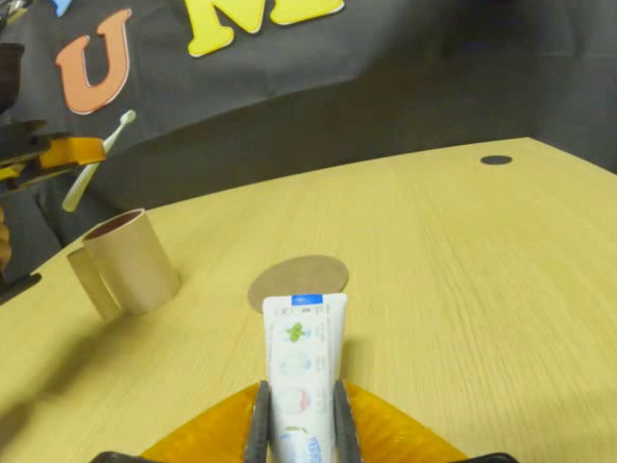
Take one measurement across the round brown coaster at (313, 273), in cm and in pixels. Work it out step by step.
Physical size ≈ 9.3 cm
Opposite edges: (248, 292), (346, 267)
Size in the image = sqrt((346 - 248)^2 + (292 - 267)^2) = 101 px
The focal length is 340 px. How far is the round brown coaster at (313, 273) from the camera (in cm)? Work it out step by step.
Distance from the camera = focal length * physical size / size in the image = 340 * 9.3 / 101 = 31.3 cm
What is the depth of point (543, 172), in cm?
37.6
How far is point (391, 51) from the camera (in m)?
0.51
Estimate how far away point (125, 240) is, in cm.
28.5
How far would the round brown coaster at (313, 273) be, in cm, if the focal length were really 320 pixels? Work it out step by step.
Distance from the camera = focal length * physical size / size in the image = 320 * 9.3 / 101 = 29.5 cm
